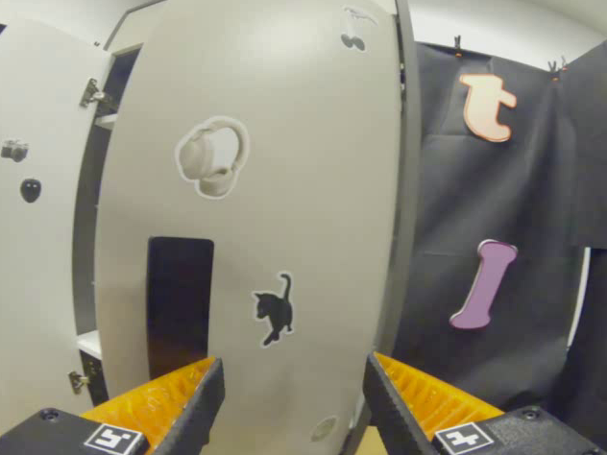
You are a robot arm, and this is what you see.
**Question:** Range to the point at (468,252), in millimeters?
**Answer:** approx. 767 millimeters

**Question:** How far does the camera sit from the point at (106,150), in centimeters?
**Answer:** approx. 44.9 centimeters

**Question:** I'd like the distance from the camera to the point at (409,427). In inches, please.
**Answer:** approx. 3.1 inches

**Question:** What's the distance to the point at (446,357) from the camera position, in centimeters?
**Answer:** approx. 77.1 centimeters

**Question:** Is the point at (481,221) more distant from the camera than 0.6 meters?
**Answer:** yes

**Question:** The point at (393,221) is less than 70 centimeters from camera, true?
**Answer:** yes

